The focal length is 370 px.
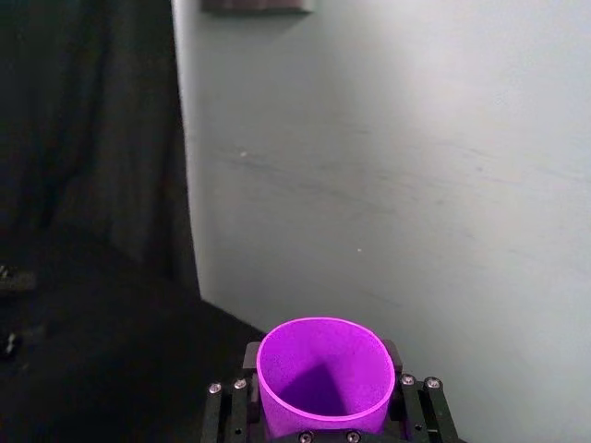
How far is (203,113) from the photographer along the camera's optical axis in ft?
2.94

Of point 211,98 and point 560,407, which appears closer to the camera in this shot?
point 560,407

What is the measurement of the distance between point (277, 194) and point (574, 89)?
0.55 m

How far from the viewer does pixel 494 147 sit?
56.9 cm

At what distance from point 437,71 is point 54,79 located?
72.9 cm

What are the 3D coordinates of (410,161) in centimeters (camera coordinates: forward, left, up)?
(64.6, -20.5, 10.9)

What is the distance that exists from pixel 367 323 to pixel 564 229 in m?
0.41

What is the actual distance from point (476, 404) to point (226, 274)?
65.5cm

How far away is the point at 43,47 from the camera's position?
0.70m

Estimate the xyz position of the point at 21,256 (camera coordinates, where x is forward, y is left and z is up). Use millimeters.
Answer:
(670, 508, -63)

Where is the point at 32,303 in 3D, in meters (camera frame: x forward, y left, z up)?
(0.546, 0.398, -0.123)

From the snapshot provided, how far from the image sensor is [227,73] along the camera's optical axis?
2.703 ft

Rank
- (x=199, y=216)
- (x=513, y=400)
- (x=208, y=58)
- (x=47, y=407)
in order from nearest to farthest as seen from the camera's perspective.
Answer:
(x=47, y=407) < (x=513, y=400) < (x=208, y=58) < (x=199, y=216)

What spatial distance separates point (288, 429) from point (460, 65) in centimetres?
60.7

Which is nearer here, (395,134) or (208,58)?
(395,134)

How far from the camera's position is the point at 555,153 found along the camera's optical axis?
1.734 ft

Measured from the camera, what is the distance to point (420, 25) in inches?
23.00

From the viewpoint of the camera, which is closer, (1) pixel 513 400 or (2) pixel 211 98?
(1) pixel 513 400

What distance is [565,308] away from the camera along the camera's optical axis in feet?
1.88

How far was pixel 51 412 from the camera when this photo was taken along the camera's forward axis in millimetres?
391

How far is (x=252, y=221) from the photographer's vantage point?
89.4 cm

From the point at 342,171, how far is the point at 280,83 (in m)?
0.23

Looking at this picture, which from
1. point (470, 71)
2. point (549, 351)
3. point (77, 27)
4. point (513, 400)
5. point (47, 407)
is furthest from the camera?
point (77, 27)
